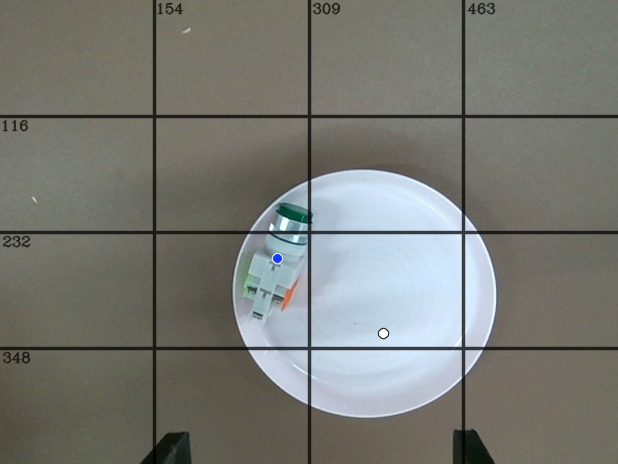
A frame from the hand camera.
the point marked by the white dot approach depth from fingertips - 6.8 inches.
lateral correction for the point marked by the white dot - 1.4 inches right.
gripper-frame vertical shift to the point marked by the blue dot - 2.2 inches up.
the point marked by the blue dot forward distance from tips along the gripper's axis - 5.4 inches.
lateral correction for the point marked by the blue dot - 1.4 inches left.
